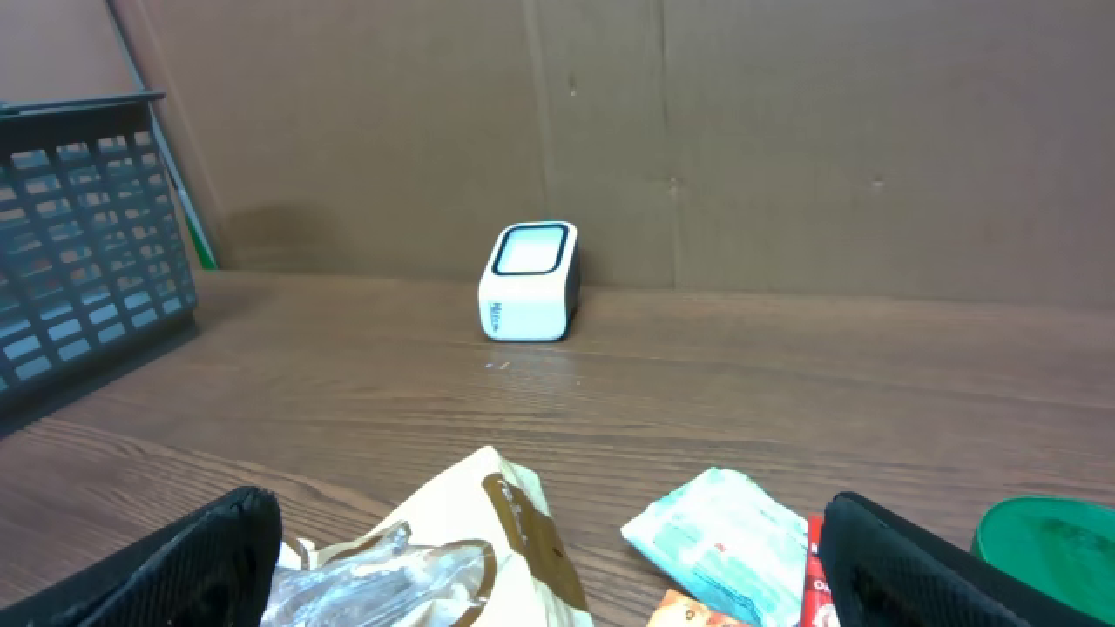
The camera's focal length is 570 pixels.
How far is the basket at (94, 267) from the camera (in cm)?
56.6
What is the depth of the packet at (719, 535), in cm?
27.6
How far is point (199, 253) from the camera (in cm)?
103.3
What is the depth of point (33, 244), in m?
0.521
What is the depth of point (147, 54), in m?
0.878
